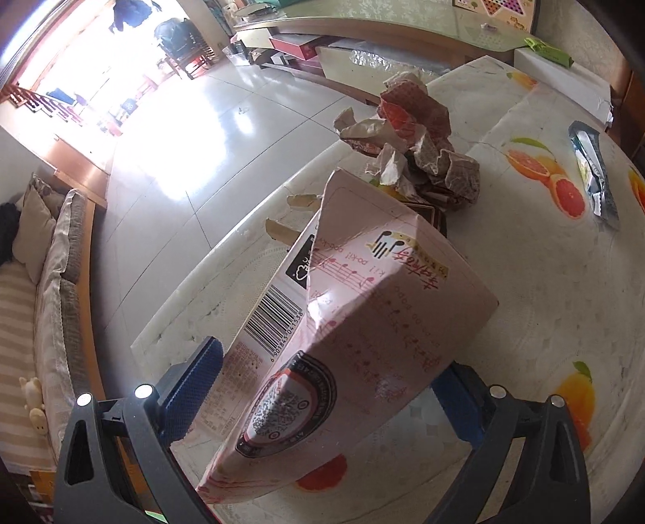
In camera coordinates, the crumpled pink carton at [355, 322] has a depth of 72 millimeters.
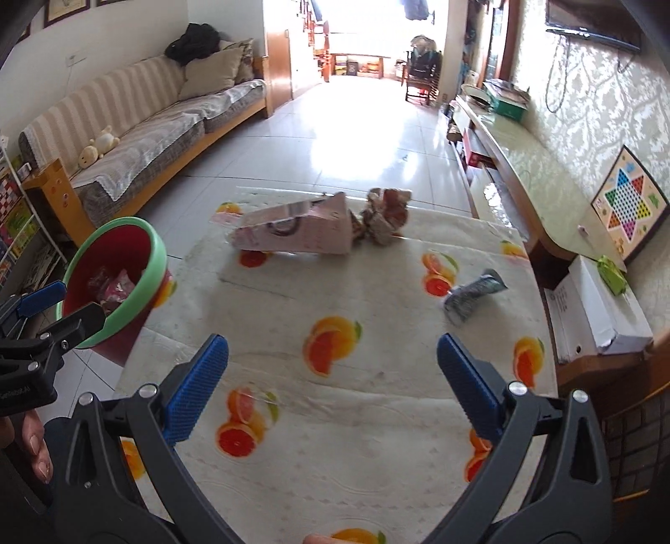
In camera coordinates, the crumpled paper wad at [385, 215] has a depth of 341 millimeters.
